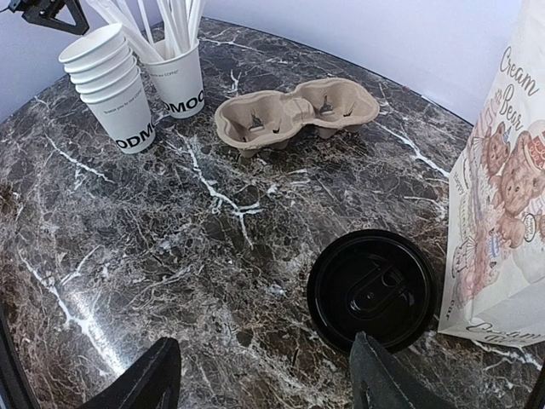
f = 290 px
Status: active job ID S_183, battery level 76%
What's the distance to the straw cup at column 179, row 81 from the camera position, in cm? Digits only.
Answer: 37.2
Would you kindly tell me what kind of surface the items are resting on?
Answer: They are resting on a dark, marble-patterned surface with white veins.
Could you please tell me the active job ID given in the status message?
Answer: The active job ID is S_183.
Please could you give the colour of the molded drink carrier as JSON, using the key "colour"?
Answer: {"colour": "brown"}
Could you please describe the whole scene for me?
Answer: A dark marbled surface holds a stack of white paper cups, another paper cup filled with white sticks or straws, and a brown molded drink carrier. A round black lid lies towards the right, beside a pale bag printed with teddy bears. Two dark gripper fingers show at the bottom edge of the view.
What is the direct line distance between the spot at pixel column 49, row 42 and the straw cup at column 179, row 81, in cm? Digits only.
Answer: 56.6
